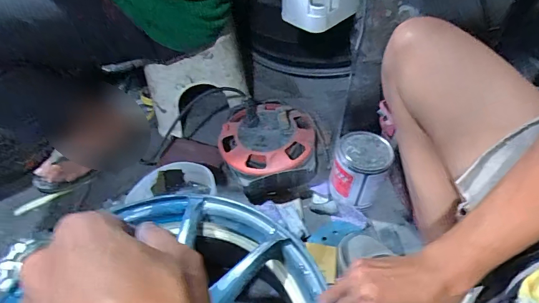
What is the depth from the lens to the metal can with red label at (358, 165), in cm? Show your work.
Edges: (375, 133), (344, 203)
Physical size across the view ≈ 15.0 cm
Size in the image = √((375 - 344)² + (203 - 133)²) = 77 px
Focal length ≈ 380 px
Distance = focal length × physical size / size in the image = 380 × 15.0 / 77 = 74.0 cm
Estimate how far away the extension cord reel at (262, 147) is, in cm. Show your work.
Edges: (261, 102), (261, 204)
Physical size across the view ≈ 21.9 cm
Size in the image = 204 - 102 = 102 px
Distance = focal length × physical size / size in the image = 380 × 21.9 / 102 = 81.6 cm
